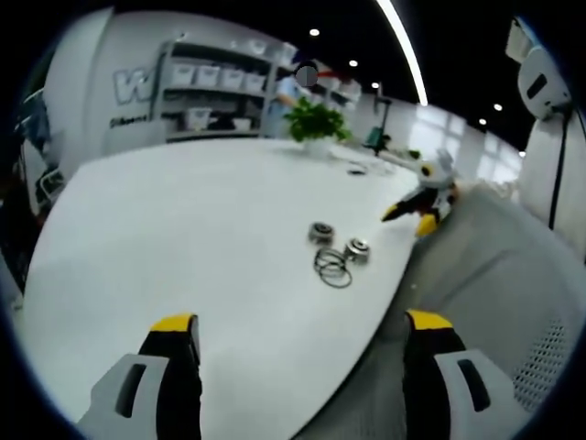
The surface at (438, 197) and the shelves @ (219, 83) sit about 2412 mm from each other.
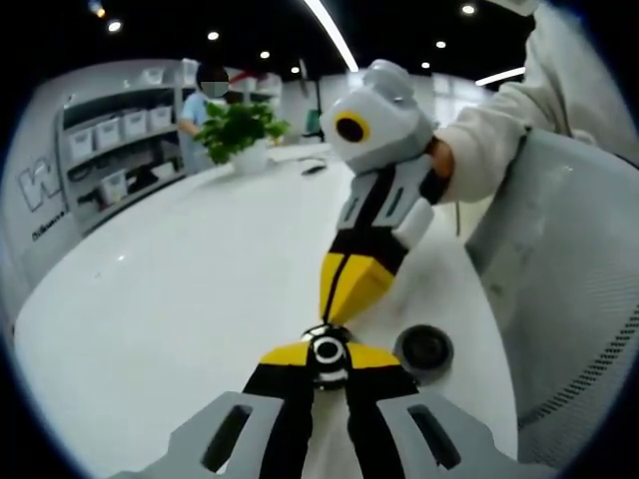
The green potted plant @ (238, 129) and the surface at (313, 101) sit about 4288 mm from each other.
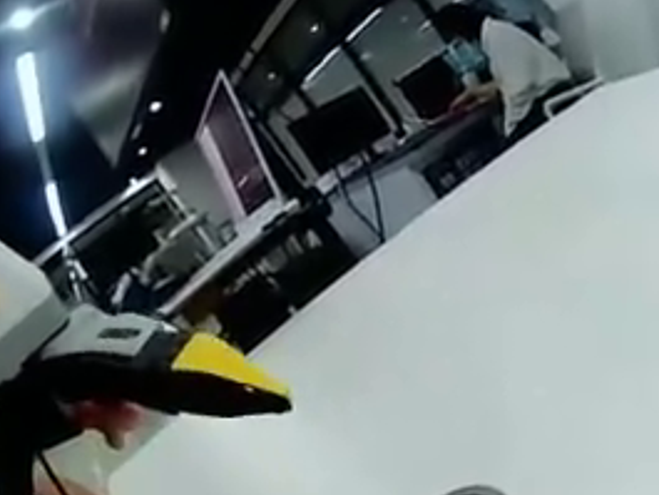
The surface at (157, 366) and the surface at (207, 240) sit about 4347 mm from each other.
